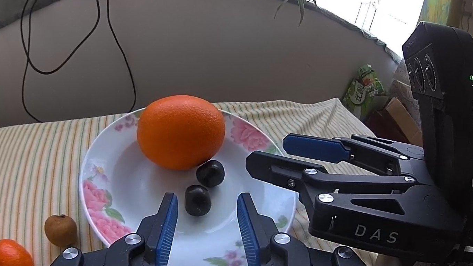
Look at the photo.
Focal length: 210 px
With x increasing toward the image's left edge, which of the green packet at [364, 95] or the tangerine at [181, 130] has the larger x?
Answer: The tangerine
An arm moving in from the image's left side grabs the first object it reaches horizontally. Which is it, the tangerine at [181, 130] or the green packet at [364, 95]?
Answer: The tangerine
Suppose the picture is shown in a mirror. Does the white floral plate at [122, 188] then appear on the left?
Answer: No
Is the claim 'the tangerine at [181, 130] is nearer the camera than the green packet at [364, 95]' false?
Answer: No
If the green packet at [364, 95] and the tangerine at [181, 130] were lined up directly in front of the lens without changing how far each is from it, which would stay fully visible, the green packet at [364, 95] or the tangerine at [181, 130]?
Answer: The tangerine
